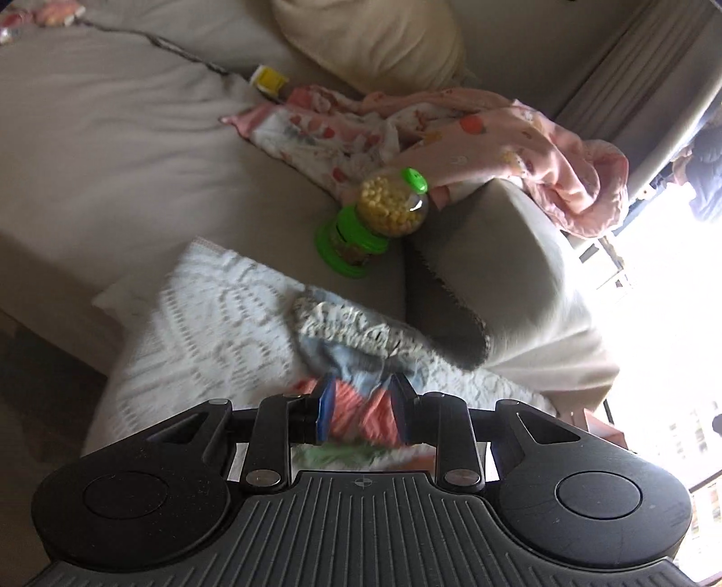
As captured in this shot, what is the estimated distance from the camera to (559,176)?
42.1cm

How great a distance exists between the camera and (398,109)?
53.6cm

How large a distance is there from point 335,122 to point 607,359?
561 millimetres

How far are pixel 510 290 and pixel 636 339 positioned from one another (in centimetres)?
235.0

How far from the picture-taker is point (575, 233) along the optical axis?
48.6 cm

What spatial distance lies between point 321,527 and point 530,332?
261mm

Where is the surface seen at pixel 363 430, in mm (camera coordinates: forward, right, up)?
(198, 1, -82)

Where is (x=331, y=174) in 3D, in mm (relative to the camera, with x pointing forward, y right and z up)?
(514, -48, 196)

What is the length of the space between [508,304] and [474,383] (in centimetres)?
9.2

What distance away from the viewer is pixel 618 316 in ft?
6.310

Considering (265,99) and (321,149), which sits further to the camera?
(265,99)

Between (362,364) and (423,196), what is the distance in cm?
22.9

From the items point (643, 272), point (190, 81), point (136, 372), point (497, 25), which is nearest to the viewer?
point (136, 372)

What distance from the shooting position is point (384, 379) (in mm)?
233

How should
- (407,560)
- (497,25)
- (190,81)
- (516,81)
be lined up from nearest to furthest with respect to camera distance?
(407,560) < (190,81) < (497,25) < (516,81)

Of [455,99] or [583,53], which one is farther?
[583,53]

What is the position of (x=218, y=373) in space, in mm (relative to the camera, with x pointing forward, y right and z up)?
(183, -84, -44)

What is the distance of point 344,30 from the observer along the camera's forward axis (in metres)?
0.525

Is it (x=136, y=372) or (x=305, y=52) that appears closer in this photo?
(x=136, y=372)

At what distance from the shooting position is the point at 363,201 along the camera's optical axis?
0.371m

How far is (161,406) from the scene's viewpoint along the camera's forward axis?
150 millimetres

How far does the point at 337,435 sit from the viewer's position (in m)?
0.193

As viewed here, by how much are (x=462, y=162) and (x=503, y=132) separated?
104 mm
